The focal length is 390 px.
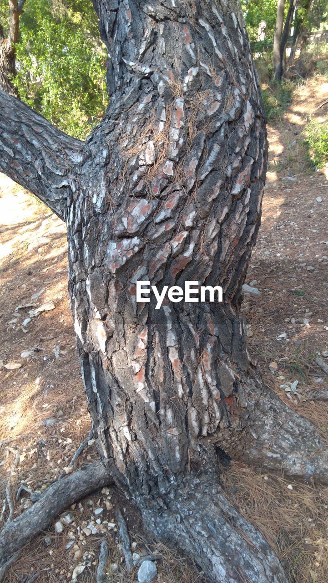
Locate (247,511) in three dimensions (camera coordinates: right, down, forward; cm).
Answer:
(38, 100, 177)

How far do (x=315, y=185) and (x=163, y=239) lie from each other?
4756mm

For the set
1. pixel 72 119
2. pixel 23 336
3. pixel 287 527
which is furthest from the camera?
pixel 72 119

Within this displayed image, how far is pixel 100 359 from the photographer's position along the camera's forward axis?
1.78 metres

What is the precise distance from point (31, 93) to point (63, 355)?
530 centimetres

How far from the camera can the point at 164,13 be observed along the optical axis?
5.29 feet

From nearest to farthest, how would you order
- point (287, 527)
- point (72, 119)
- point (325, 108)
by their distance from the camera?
1. point (287, 527)
2. point (72, 119)
3. point (325, 108)

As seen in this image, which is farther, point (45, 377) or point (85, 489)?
point (45, 377)

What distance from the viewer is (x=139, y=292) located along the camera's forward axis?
5.53 feet

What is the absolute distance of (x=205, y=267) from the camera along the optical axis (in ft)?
5.67

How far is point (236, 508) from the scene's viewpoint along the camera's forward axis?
5.75ft

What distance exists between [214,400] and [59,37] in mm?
5964

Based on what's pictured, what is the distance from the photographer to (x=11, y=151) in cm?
197

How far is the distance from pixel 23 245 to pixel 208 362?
451cm

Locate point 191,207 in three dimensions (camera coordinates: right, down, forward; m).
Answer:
(0.11, -0.35, 1.62)

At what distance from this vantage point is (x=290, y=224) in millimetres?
4617

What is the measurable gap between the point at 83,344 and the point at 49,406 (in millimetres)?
893

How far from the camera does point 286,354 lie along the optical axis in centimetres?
240

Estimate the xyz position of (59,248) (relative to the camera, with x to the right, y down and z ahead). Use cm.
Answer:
(-134, -56, 501)

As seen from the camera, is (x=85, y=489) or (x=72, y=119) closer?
(x=85, y=489)

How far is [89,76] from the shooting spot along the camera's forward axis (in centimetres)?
570

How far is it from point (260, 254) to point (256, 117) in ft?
7.46

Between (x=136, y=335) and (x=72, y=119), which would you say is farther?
(x=72, y=119)
